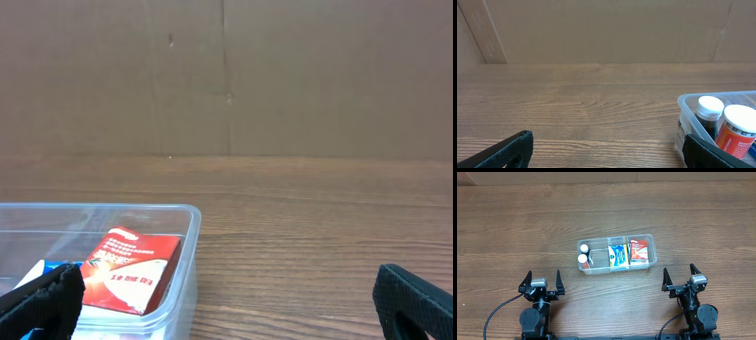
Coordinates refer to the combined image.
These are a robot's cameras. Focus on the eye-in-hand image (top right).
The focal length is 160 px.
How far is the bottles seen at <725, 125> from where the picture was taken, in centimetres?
about 15.3 cm
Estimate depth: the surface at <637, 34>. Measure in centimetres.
about 55.5 cm
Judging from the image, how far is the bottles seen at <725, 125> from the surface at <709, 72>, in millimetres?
about 447 mm
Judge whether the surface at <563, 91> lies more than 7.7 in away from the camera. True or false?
true
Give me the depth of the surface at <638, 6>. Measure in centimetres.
about 50.7 cm
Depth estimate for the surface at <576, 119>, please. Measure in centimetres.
about 34.6 cm
